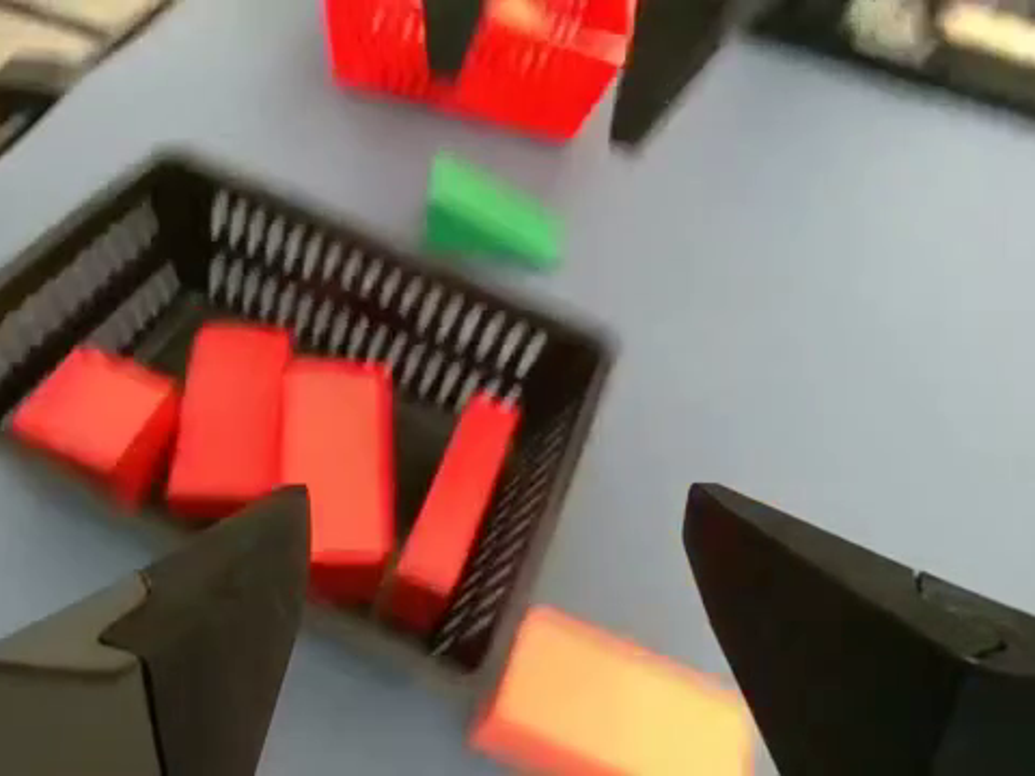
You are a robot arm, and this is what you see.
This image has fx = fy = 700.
1. How wide is the block at pixel (x=423, y=580), so I know how far to open the claw? Tell me briefly.
The width across the block at pixel (x=423, y=580) works out to 0.015 metres.
2. Longest visible extent of the block at pixel (x=423, y=580)? Tell me briefly.
The overall length of the block at pixel (x=423, y=580) works out to 0.067 metres.
3. The block at pixel (x=423, y=580) — depth? Tell me briefly.
The block at pixel (x=423, y=580) has a depth from the camera of 0.171 metres.
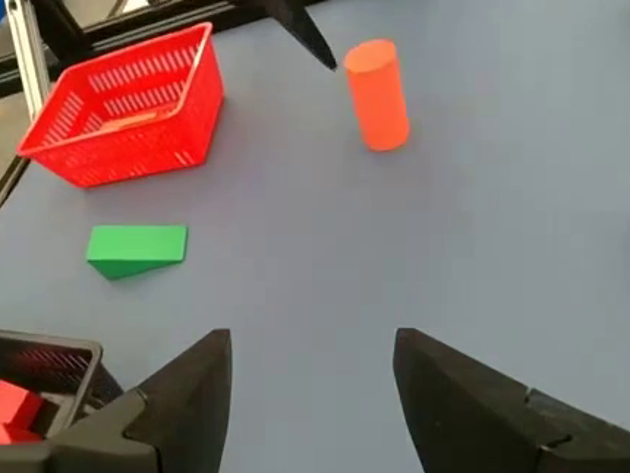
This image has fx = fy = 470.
4. How wide is the small green block at pixel (x=129, y=249), so I know how far to open the claw? Tell me briefly.
The width across the small green block at pixel (x=129, y=249) works out to 0.032 metres.
5. Longest visible extent of the small green block at pixel (x=129, y=249)? Tell me briefly.
The overall length of the small green block at pixel (x=129, y=249) works out to 0.065 metres.
6. The small green block at pixel (x=129, y=249) — depth? Tell me briefly.
The small green block at pixel (x=129, y=249) has a depth from the camera of 0.311 metres.
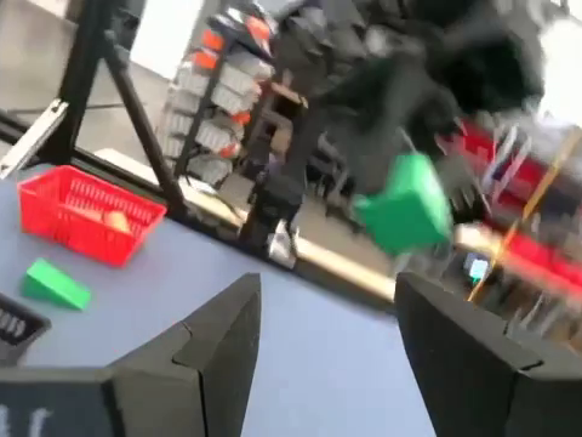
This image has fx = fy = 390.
7. The long green cuboid at pixel (x=405, y=217) — depth? Tell me briefly.
The long green cuboid at pixel (x=405, y=217) has a depth from the camera of 0.164 metres.
